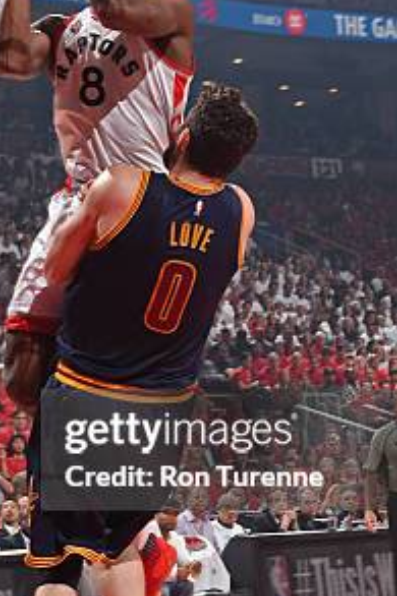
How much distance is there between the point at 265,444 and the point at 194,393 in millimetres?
11390

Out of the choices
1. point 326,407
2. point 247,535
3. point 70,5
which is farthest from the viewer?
point 70,5

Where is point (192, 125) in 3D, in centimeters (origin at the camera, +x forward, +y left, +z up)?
(468, 2, 51)

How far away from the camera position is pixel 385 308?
23.2 metres

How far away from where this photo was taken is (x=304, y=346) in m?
20.8

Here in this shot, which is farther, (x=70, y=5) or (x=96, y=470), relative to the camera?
(x=70, y=5)

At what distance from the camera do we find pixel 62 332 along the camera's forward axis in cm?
472

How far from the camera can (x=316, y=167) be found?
29.1 meters

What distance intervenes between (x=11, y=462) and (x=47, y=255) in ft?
32.8

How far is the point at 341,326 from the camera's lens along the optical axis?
22042mm

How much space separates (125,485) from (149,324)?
0.48 m

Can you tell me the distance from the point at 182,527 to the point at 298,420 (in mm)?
3890

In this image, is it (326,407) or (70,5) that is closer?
(326,407)

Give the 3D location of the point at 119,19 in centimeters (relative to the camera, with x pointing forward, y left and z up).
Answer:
(456, 23, 80)

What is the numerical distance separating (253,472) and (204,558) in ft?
12.1

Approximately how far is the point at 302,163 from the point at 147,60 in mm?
24238

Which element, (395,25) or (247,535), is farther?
(395,25)

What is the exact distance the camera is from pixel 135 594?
4.72 metres

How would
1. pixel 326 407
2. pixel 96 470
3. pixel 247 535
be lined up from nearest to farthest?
1. pixel 96 470
2. pixel 247 535
3. pixel 326 407

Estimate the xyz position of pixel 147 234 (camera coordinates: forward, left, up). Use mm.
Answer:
(4502, 144, 179)

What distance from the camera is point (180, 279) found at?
15.1 ft

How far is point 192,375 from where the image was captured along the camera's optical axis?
4846 millimetres

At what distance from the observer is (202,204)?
4618mm
